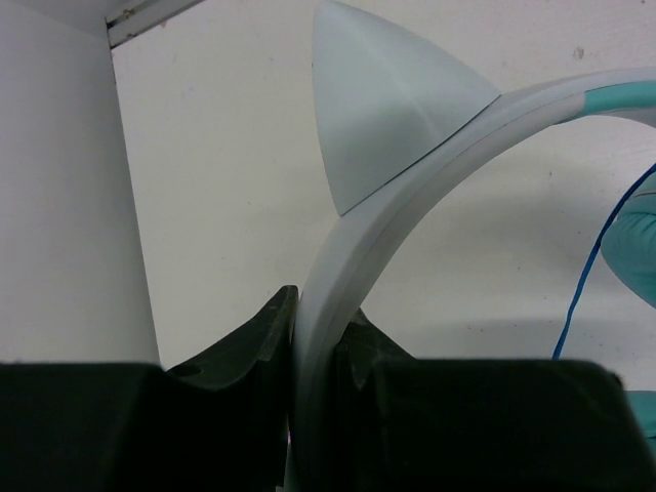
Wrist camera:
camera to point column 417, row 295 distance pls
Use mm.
about 334 mm
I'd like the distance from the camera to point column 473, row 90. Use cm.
about 8.8 cm
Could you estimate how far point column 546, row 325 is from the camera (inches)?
about 11.5 in
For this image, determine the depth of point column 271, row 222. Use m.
about 0.393 m
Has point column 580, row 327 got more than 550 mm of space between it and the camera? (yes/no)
no
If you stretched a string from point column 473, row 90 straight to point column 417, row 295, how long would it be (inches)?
about 10.2 in
